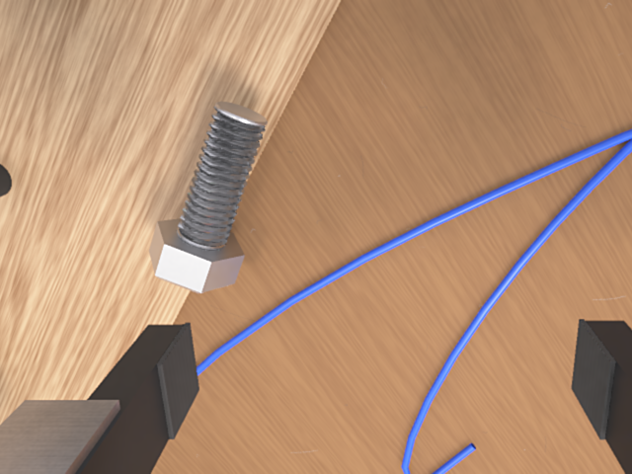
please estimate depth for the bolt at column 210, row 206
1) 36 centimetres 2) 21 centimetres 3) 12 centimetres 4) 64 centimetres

2

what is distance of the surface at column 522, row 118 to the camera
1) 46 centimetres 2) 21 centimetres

2

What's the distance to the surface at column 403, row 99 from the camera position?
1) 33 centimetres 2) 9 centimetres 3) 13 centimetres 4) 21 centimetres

4

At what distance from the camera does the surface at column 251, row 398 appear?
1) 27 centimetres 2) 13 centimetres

1

